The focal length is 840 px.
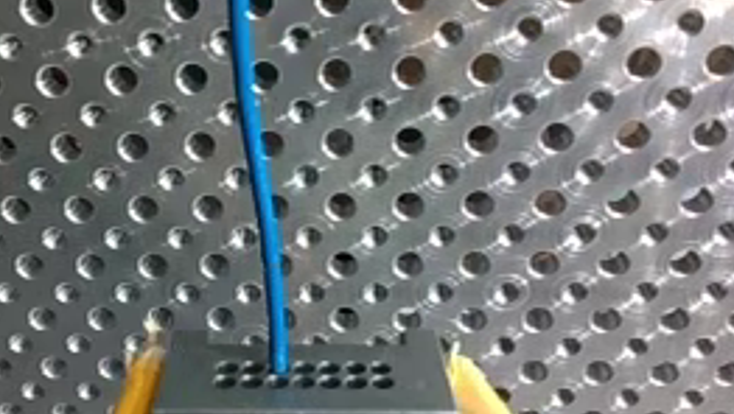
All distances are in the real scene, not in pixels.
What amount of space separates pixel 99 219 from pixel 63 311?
3.8 cm

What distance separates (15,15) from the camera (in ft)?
0.745

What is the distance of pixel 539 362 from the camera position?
0.277m

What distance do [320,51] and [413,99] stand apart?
0.094ft

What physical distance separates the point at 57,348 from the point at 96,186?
0.064 metres

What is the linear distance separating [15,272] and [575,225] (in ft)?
0.572

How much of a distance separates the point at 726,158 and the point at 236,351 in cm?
17.3

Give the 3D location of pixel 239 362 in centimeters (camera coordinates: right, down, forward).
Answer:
(-1.8, 2.2, 11.8)

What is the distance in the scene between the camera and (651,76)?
0.234 m

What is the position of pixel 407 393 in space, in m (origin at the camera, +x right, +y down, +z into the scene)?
(0.006, 0.025, 0.113)

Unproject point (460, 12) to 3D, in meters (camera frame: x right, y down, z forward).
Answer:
(0.024, -0.050, 0.226)

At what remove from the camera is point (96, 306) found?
26.7 centimetres

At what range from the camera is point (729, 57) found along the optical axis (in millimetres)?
233

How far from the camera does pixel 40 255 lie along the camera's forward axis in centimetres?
26.0

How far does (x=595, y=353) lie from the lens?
0.272 metres

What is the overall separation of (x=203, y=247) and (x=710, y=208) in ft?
0.485

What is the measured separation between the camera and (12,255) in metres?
0.260

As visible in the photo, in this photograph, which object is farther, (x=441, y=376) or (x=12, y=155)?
(x=12, y=155)

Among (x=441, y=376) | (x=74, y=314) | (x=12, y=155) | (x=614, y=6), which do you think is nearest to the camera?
(x=441, y=376)

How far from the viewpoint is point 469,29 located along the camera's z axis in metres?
0.228

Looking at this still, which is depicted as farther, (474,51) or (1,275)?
(1,275)

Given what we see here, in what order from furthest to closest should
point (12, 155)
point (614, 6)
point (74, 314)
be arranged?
1. point (74, 314)
2. point (12, 155)
3. point (614, 6)

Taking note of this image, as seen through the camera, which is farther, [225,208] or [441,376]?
[225,208]
